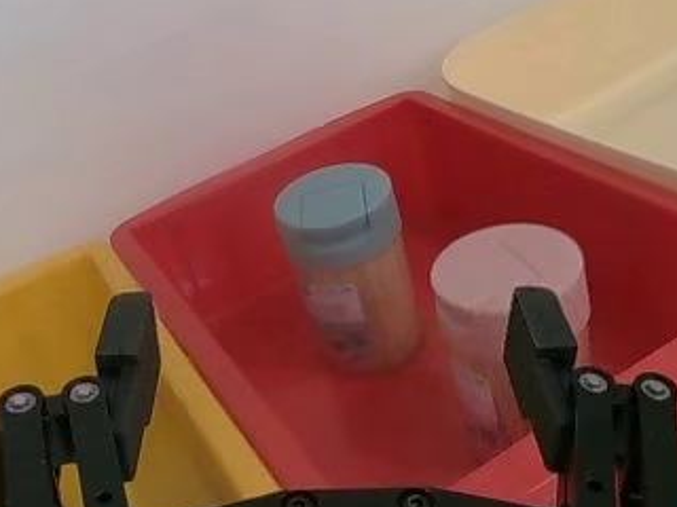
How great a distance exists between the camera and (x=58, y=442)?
14.5cm

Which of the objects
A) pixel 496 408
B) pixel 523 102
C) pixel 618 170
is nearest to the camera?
pixel 496 408

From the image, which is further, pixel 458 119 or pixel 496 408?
pixel 458 119

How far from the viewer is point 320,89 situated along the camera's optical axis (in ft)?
1.60

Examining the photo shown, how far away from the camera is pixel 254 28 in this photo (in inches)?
17.88

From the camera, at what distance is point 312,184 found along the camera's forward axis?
1.163 feet

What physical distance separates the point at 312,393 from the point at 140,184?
6.45 inches

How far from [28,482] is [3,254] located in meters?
0.33

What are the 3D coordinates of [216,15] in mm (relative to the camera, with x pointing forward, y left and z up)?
(441, 65, 127)

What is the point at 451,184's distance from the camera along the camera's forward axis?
1.419 feet

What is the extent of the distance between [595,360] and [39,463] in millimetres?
254

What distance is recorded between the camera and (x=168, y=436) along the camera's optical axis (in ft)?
1.19

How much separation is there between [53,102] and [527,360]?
329mm

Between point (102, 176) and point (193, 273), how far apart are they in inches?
3.11

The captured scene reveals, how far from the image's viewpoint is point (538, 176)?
0.36 metres

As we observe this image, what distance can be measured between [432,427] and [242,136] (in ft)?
0.70

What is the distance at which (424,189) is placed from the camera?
1.497ft

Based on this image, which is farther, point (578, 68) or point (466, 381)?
point (578, 68)

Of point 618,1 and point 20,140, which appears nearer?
point 20,140

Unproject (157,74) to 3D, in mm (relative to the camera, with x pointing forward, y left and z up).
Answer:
(439, 96, 95)

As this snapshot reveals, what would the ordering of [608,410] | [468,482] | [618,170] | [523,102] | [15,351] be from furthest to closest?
[523,102]
[15,351]
[618,170]
[468,482]
[608,410]

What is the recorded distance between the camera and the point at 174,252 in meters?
0.41

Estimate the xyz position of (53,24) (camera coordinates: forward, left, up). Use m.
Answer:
(0.405, 0.140, 0.113)
